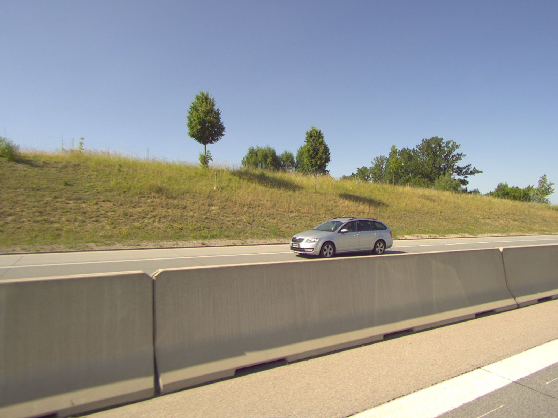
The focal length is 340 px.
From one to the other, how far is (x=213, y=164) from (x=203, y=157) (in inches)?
55.9

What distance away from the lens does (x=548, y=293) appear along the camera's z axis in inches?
261

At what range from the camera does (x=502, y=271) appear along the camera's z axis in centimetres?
616

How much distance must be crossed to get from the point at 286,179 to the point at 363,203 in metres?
7.22

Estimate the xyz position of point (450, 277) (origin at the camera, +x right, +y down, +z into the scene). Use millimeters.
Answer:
(2702, 1039, 5378)

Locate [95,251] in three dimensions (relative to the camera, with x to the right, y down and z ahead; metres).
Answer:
(-6.85, 1.53, 12.87)

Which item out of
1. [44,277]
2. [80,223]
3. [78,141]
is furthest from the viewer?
[78,141]

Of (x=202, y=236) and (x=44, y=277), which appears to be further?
(x=202, y=236)

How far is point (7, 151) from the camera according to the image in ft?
72.1

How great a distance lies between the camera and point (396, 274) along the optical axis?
4745 mm

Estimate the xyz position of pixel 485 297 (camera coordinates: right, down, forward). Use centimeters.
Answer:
(338, 140, 558)

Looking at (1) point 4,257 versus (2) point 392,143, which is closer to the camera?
(1) point 4,257

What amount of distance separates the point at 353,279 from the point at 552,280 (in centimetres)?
535

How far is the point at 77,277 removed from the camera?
821 centimetres

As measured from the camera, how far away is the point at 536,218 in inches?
1694

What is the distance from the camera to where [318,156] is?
29913mm

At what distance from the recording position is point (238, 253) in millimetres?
13030

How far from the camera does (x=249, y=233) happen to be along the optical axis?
2036 cm

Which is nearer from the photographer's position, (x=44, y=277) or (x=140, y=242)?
(x=44, y=277)

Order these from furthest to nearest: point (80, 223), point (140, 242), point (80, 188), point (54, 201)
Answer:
point (80, 188)
point (54, 201)
point (80, 223)
point (140, 242)

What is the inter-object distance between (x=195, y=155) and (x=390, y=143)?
69.3ft

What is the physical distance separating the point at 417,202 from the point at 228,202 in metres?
20.5

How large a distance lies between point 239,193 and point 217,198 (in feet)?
7.46
